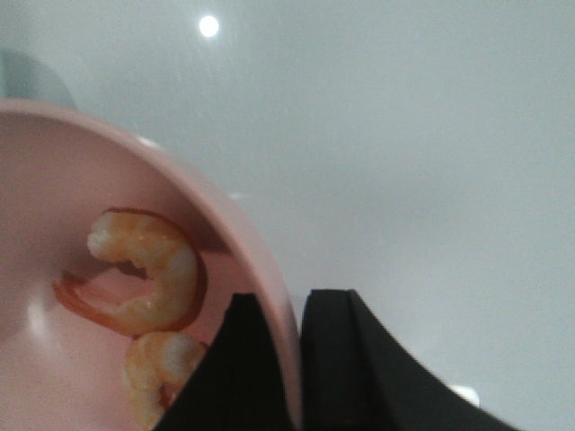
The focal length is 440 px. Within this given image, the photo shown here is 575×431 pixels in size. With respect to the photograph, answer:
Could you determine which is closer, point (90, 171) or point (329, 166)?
point (90, 171)

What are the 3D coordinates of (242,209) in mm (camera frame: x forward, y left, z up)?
(217, 21, -2)

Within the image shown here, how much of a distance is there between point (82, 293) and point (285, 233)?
95 millimetres

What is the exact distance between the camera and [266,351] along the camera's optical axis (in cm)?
8.8

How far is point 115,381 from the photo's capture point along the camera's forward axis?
155 millimetres

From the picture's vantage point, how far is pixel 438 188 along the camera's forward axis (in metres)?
0.209

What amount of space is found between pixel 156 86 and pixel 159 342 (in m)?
0.137

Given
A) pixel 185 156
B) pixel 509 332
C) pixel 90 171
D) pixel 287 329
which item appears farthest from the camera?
pixel 185 156

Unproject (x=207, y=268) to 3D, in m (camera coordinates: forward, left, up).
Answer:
(0.151, 0.026, -0.022)

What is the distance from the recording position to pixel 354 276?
0.695 feet

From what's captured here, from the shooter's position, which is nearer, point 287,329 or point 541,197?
point 287,329

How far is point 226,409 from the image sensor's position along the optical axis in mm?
73

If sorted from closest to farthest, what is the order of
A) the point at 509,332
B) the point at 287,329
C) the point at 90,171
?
the point at 287,329 < the point at 90,171 < the point at 509,332

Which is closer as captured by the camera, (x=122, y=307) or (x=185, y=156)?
(x=122, y=307)

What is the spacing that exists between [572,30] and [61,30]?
25.3cm

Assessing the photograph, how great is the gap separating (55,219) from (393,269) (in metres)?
0.144

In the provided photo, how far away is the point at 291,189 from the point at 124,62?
0.111 meters

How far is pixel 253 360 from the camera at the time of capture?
8.5cm

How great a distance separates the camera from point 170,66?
0.230 m

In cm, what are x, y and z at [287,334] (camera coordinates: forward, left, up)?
(9.4, -0.1, -2.7)

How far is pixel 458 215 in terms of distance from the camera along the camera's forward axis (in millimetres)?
208

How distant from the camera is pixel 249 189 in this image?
0.724 ft

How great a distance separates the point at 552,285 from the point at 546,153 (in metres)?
0.060
